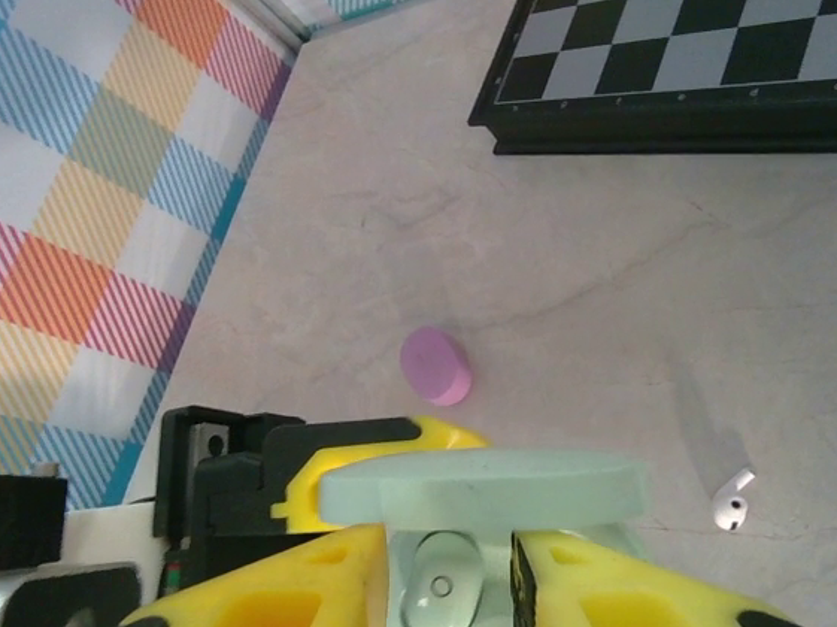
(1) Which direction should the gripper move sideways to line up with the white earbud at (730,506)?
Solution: right
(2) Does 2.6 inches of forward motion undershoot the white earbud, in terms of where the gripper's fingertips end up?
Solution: Yes.
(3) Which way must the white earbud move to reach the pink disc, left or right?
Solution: left
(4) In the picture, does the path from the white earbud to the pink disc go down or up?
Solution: up
